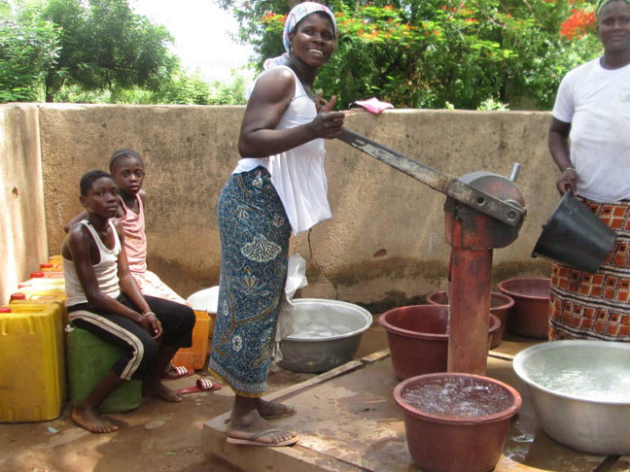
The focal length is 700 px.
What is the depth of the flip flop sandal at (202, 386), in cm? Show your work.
Endpoints: (176, 390), (221, 385)
Actual span ~ 23.6 cm
Apparent span = sqrt((221 - 176)**2 + (390 - 385)**2) = 45 px
Depth = focal length * actual span / apparent span = 700 * 23.6 / 45 = 367.1 cm
